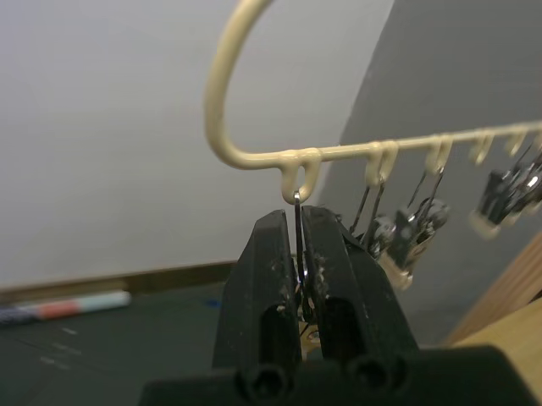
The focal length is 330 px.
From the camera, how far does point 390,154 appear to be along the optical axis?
0.544ft

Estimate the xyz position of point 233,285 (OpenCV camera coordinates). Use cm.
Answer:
(-0.8, 1.8, 7.2)

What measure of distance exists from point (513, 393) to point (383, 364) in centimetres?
1.6

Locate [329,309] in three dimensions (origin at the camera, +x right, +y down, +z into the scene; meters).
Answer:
(0.011, 0.021, 0.065)

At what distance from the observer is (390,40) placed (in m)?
0.803

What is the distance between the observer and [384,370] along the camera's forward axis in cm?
4.8

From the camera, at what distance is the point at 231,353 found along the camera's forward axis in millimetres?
60

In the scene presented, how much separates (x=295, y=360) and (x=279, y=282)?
15mm

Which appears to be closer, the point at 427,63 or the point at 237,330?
the point at 237,330

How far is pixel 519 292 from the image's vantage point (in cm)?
45.1

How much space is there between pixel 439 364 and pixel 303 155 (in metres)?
0.083

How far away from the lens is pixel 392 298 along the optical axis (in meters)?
0.066

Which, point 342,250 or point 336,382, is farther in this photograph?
point 342,250

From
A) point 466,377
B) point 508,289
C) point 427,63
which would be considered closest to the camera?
point 466,377

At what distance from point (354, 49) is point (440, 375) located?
0.908 m

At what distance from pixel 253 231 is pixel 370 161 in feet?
0.316

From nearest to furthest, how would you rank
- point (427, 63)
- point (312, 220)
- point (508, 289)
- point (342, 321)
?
point (342, 321) → point (312, 220) → point (508, 289) → point (427, 63)

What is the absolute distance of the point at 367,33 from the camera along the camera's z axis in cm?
82.2

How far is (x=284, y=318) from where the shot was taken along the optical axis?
65 mm

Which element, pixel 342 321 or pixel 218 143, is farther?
pixel 218 143

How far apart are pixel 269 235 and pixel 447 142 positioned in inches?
6.43

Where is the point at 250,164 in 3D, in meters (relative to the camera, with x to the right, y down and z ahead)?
(-0.008, -0.014, 0.121)

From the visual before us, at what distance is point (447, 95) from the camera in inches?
27.99
